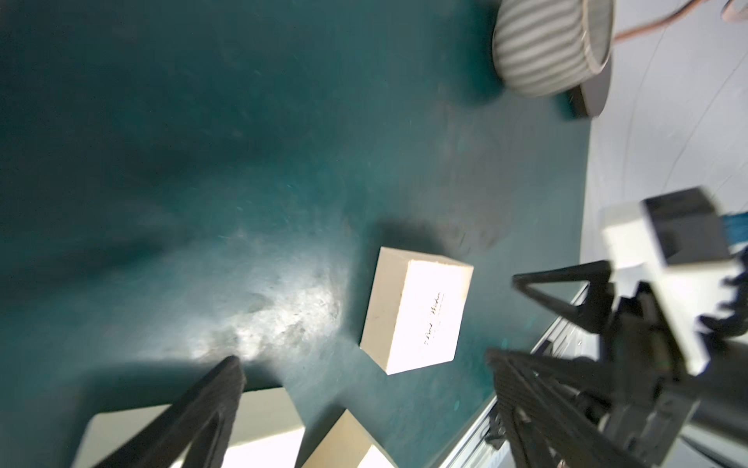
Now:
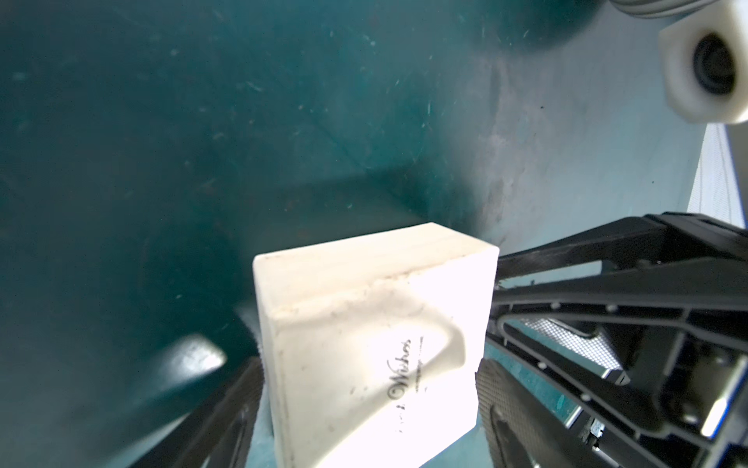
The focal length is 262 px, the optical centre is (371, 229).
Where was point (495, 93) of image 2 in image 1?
[449, 122]
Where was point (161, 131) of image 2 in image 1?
[302, 107]
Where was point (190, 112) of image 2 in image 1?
[314, 102]
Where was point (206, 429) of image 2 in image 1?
on the gripper
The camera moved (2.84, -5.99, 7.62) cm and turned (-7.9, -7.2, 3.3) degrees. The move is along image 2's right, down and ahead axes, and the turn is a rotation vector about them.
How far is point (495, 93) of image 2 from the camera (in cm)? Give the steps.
Same point in image 1: (449, 122)
Lens distortion: small, but non-square pixels can throw off triangulation
Depth by eye ~ 12.6 cm
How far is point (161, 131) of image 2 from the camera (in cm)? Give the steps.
Same point in image 1: (302, 107)
Lens distortion: small, but non-square pixels can throw off triangulation
Depth by eye ~ 6.7 cm
